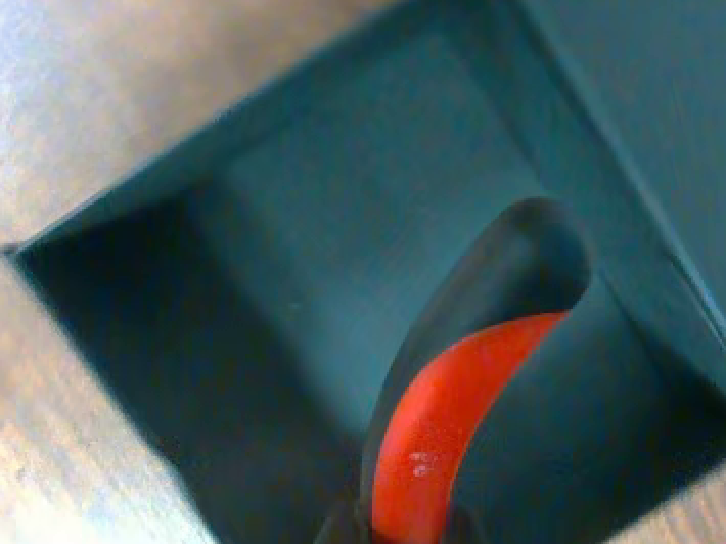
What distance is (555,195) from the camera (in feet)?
0.946

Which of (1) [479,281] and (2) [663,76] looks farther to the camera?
(2) [663,76]

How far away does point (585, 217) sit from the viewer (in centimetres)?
26.9

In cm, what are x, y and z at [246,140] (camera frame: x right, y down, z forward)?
(-4.8, -5.4, 28.1)

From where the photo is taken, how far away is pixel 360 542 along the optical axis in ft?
0.257

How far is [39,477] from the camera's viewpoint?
0.307m

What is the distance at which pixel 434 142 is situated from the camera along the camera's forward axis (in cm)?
29.3

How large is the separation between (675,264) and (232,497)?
18.0 centimetres

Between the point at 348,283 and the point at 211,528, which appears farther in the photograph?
the point at 348,283

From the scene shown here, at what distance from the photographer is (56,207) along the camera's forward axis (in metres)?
0.298

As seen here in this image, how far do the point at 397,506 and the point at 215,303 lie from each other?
230 mm

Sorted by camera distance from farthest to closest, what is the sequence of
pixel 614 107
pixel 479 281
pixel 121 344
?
pixel 121 344 → pixel 614 107 → pixel 479 281

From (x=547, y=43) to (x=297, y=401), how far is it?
0.600 ft

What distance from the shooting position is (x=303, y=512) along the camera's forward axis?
0.294 meters

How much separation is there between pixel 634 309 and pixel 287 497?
0.173m

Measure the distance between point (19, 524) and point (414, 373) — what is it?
11.82 inches

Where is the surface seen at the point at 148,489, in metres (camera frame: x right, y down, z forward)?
(-0.098, 0.100, 0.307)

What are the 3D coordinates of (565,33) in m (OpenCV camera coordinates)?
(0.065, -0.076, 0.211)

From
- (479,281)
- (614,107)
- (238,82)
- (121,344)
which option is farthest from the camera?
(238,82)

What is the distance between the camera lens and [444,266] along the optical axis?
0.973 ft

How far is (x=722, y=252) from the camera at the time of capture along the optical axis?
0.220 meters

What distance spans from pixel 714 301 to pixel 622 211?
0.144 feet

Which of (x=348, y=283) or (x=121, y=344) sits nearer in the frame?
(x=121, y=344)
